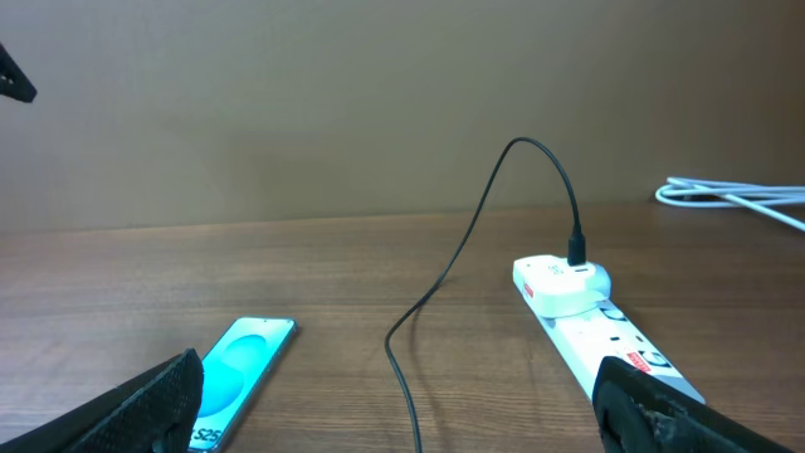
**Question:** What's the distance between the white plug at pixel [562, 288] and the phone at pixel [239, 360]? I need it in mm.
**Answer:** 290

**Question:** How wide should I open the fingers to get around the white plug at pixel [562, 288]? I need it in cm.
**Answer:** 5.2

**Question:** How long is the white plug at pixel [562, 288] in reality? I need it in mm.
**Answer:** 77

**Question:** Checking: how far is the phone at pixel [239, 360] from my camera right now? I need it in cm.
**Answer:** 36.6

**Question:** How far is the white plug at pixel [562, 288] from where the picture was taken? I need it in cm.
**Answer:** 34.0

